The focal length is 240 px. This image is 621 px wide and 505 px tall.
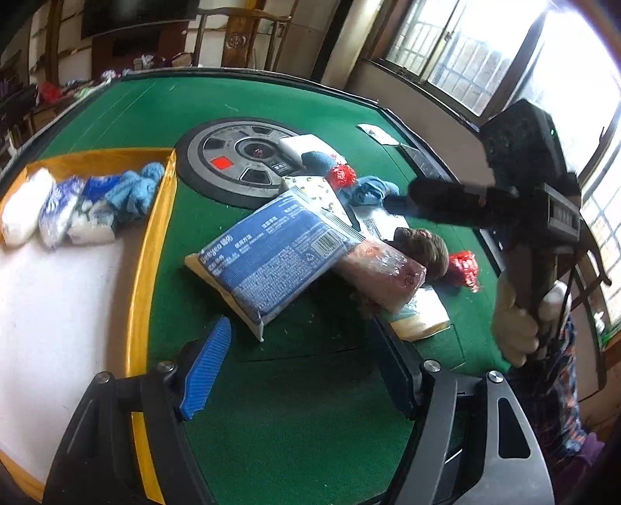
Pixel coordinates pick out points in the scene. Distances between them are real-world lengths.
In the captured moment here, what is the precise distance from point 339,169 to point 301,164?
0.193 feet

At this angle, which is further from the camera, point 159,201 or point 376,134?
point 376,134

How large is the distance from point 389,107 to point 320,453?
1861 millimetres

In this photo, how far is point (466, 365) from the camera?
0.641ft

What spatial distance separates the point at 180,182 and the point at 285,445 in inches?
10.09

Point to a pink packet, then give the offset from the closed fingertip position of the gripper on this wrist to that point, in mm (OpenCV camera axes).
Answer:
(382,274), offset (67, -21, 53)

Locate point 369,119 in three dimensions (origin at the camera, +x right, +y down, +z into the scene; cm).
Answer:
(18.1, -35.2, 52.7)

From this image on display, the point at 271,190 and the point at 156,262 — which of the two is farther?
the point at 271,190

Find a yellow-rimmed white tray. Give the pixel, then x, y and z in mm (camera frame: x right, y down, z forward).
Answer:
[151, 249], at (-102, -5, 145)

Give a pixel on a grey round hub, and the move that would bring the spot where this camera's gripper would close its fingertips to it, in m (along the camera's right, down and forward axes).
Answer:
[237, 163], offset (-0.073, -0.146, 0.136)

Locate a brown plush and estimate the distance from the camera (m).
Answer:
(421, 247), 0.217 m

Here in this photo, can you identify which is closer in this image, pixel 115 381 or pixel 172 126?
pixel 115 381

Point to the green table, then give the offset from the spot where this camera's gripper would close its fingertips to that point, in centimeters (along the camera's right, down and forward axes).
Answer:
(295,420), offset (-0.2, 7.5, 0.4)

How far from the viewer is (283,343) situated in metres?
0.166

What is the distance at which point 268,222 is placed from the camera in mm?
185

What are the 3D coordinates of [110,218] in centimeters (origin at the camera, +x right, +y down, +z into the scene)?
(-15.2, -3.1, 14.9)

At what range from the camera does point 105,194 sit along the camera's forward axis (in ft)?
0.508

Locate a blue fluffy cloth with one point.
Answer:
(132, 190)

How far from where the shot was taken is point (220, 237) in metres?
0.172

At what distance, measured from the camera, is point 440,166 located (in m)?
0.477

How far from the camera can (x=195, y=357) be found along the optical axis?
0.249 feet

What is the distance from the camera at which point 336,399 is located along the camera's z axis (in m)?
0.151

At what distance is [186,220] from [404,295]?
198 millimetres
